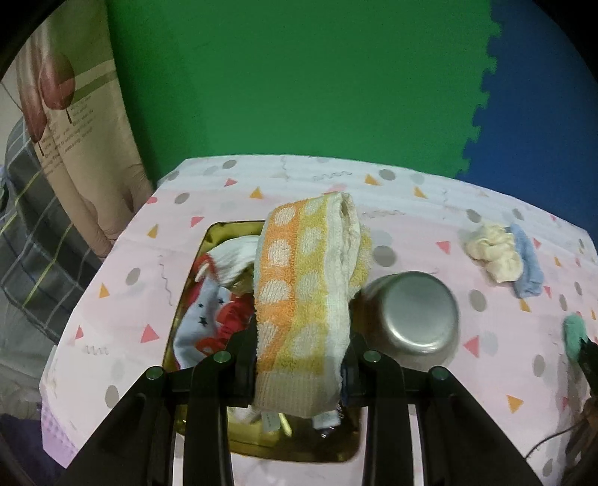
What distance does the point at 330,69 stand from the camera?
11.40 inches

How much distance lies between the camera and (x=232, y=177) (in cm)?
40.9

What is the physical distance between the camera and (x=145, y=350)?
0.710 feet

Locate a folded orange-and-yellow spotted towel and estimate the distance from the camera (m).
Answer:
(299, 295), 0.101 m

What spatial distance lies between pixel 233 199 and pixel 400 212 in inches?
10.56

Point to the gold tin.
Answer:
(186, 299)

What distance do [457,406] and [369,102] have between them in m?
0.415

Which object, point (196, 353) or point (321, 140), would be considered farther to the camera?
point (321, 140)

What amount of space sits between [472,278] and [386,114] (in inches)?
11.67

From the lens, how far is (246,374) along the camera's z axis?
0.073 metres

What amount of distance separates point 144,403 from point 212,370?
1.12 inches

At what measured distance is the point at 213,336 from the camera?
0.564 ft

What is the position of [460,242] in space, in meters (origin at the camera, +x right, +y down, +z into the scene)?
(0.237, -0.017, 0.275)

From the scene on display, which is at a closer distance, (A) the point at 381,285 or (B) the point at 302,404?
(B) the point at 302,404

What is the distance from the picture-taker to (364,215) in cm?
31.9

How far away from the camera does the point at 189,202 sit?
377mm

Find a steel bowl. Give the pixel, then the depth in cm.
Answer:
(415, 318), 18.4 cm

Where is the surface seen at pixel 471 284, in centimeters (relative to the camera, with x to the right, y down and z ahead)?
(22.5, 4.0, 23.5)

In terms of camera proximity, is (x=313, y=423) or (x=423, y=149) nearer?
(x=313, y=423)

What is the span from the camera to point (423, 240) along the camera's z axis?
0.283 meters
